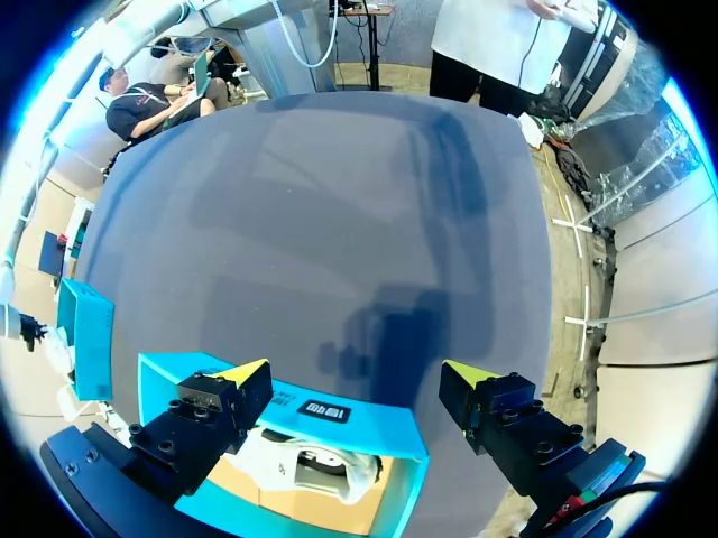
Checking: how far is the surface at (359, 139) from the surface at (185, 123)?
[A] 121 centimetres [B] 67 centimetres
B
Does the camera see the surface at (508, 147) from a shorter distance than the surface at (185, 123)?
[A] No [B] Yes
B
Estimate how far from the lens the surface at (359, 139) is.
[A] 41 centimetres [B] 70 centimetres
A
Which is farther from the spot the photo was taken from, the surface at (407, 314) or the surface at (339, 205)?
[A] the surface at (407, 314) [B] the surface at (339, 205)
B
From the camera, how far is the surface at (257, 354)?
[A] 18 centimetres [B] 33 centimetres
B
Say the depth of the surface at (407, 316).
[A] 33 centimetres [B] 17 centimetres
A
